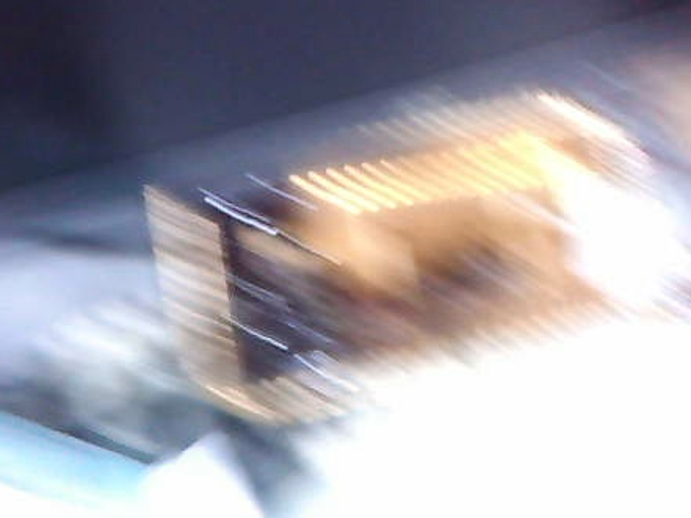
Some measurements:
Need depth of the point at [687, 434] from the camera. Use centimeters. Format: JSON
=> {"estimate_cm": 38}
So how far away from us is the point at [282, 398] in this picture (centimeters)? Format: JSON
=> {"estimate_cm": 32}
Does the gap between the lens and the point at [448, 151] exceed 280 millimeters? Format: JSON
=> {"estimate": true}
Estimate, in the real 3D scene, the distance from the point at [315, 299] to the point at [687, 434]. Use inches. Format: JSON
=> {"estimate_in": 9}
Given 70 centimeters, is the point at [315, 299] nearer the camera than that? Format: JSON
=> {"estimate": true}
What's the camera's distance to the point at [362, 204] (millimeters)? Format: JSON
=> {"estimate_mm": 371}
